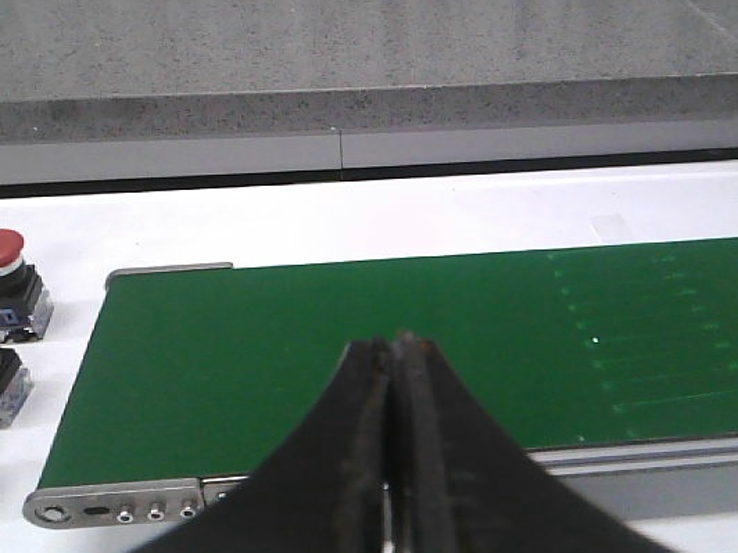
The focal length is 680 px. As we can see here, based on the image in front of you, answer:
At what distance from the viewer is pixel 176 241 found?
0.573 meters

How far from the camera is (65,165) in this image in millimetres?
616

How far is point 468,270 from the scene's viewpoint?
434mm

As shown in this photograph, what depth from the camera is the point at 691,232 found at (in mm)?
569

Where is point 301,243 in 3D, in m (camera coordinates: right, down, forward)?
(-0.056, -0.028, 0.567)

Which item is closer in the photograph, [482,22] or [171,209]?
[171,209]

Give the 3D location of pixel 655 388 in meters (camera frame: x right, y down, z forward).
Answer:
(0.150, 0.059, 0.359)

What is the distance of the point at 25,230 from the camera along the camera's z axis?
590 mm

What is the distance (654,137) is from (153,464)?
1.703ft

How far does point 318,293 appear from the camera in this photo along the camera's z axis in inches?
16.71

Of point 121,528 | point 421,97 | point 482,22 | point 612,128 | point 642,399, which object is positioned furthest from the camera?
point 482,22

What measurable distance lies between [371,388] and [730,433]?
302mm

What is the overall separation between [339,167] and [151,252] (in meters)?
0.185

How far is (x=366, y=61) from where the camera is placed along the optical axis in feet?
1.992

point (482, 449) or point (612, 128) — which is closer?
point (482, 449)

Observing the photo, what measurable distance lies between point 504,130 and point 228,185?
26.1 cm

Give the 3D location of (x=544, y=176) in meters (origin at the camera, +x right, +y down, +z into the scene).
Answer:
(0.167, -0.095, 0.636)

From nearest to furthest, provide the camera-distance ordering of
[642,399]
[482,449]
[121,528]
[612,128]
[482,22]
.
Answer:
[482,449] < [642,399] < [121,528] < [612,128] < [482,22]

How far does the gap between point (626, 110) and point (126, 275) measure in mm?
440

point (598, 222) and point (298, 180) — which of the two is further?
point (298, 180)

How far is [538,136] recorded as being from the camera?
2.034 ft

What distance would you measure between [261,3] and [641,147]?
423 millimetres

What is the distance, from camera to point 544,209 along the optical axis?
59.8 centimetres
